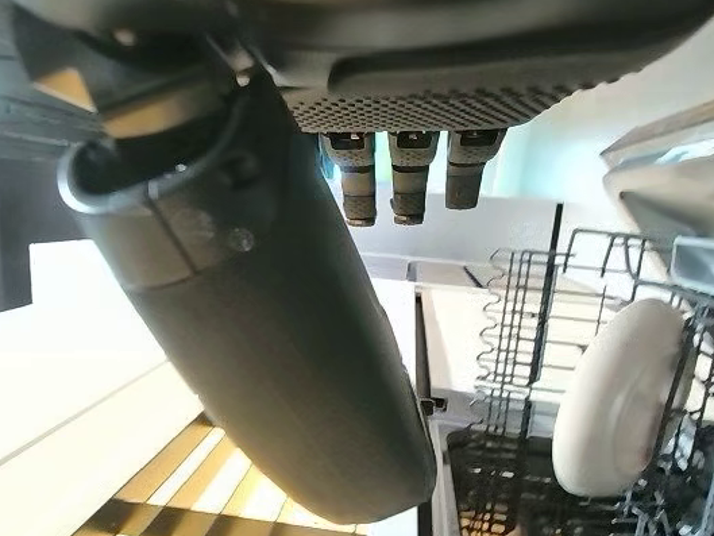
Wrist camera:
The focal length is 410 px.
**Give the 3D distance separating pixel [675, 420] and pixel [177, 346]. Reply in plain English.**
roughly 42.4 cm

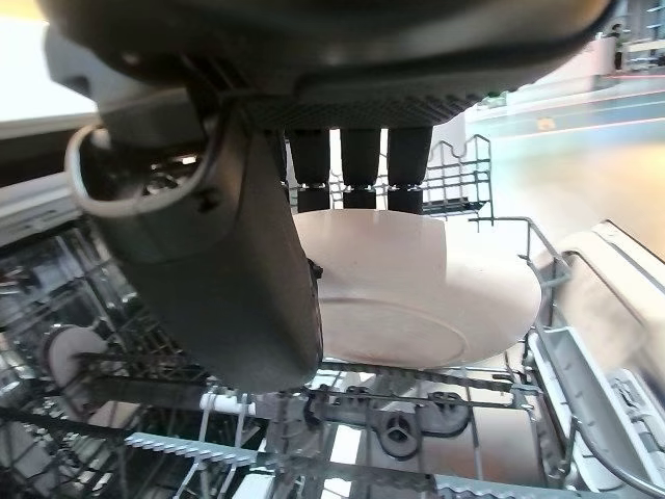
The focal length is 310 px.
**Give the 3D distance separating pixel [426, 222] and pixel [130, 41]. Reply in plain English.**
roughly 8.5 cm

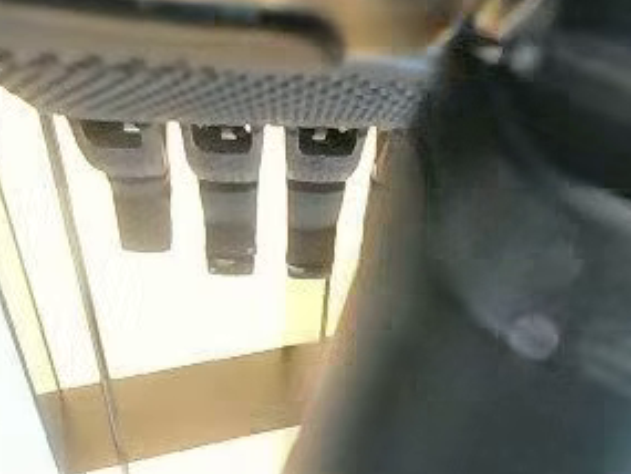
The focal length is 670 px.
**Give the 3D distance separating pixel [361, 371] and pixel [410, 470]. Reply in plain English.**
roughly 1.0 cm

